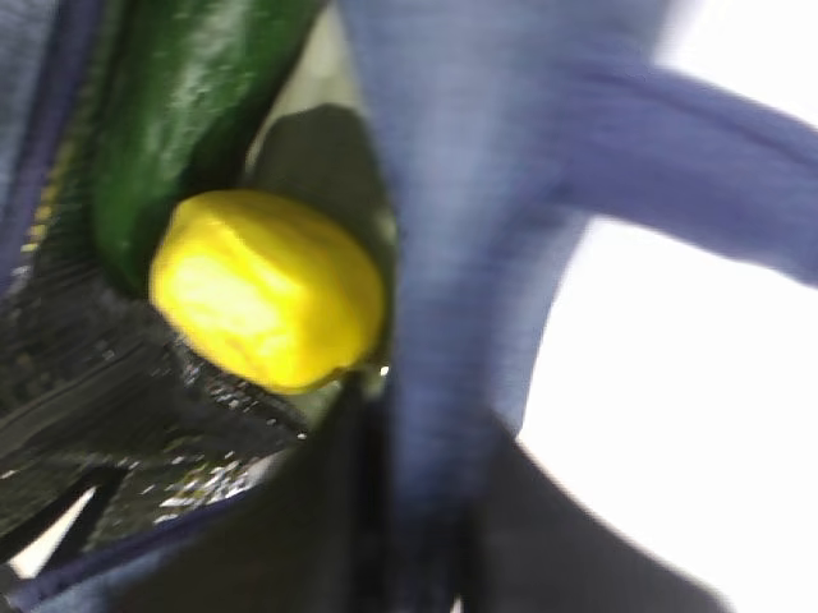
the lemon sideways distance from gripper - 23 mm to the left
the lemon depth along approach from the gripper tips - 33 mm
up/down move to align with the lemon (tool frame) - 11 mm up
